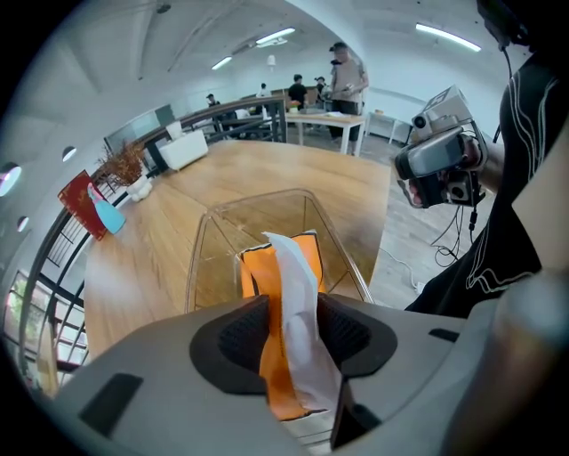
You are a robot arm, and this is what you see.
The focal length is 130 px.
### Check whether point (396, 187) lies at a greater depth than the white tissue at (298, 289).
Yes

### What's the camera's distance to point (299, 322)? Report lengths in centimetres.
8.1 cm

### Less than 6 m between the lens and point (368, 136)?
Yes

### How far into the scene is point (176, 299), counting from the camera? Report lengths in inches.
6.7 in

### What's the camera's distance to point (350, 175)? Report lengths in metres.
0.367 m

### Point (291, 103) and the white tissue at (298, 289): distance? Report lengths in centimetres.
251.0 cm

